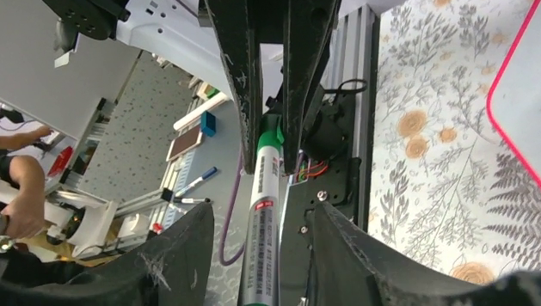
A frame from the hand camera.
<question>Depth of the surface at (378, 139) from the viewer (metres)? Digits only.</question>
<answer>0.516</answer>
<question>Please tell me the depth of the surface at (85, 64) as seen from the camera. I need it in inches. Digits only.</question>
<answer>89.8</answer>
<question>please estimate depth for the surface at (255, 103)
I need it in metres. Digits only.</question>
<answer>0.177</answer>
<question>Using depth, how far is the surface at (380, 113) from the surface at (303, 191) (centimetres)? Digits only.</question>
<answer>15.9</answer>
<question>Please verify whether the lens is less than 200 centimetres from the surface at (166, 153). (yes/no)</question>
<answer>no</answer>
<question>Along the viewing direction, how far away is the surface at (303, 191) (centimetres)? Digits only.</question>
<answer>56.2</answer>
